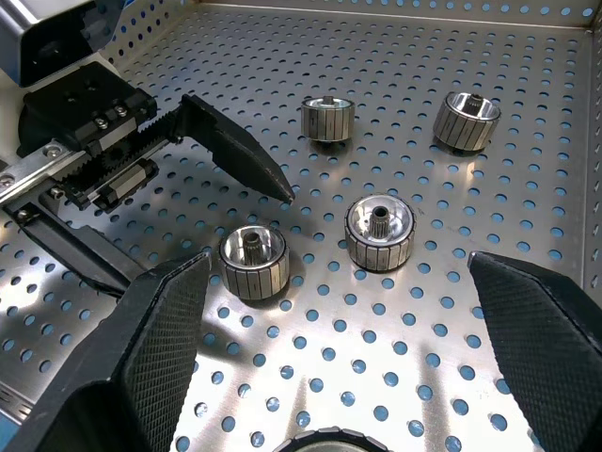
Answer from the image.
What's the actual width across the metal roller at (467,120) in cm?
About 3.5 cm.
